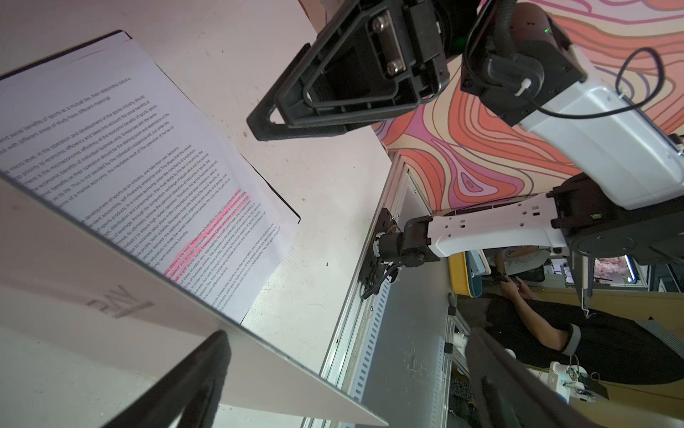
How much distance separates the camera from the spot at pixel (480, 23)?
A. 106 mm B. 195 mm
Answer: B. 195 mm
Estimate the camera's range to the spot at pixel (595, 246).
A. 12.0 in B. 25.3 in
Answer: A. 12.0 in
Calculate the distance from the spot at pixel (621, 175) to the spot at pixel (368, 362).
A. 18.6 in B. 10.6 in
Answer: A. 18.6 in
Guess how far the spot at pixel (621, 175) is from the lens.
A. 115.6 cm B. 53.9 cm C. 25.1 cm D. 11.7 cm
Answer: C. 25.1 cm
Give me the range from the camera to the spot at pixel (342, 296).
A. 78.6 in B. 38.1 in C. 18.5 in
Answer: C. 18.5 in
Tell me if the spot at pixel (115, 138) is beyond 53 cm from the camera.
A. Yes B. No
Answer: B. No
